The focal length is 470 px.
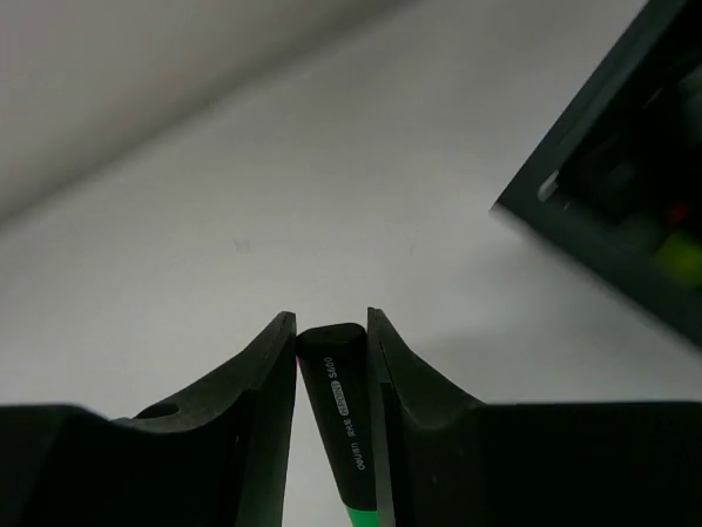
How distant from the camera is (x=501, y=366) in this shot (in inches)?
11.57

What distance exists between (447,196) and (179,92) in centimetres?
25.2

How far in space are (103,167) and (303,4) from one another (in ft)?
0.92

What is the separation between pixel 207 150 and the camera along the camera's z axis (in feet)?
1.34

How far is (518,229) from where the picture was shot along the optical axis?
0.945 ft

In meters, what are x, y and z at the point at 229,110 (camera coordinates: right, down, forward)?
(-0.105, -0.131, 0.397)

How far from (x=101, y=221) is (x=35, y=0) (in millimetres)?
246

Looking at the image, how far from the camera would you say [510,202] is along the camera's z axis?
0.17 metres

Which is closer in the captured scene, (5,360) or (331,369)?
(331,369)

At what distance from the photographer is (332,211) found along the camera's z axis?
1.145 ft

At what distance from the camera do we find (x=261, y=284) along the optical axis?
0.38 metres

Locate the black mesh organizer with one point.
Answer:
(629, 227)

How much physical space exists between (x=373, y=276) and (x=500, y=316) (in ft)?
0.30

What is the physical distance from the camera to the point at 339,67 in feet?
1.13

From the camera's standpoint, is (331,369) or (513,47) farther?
(513,47)

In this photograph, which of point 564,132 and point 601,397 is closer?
point 564,132

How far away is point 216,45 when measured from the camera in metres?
0.35

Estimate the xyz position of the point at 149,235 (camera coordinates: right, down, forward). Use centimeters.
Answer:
(-19.3, -2.7, 44.3)
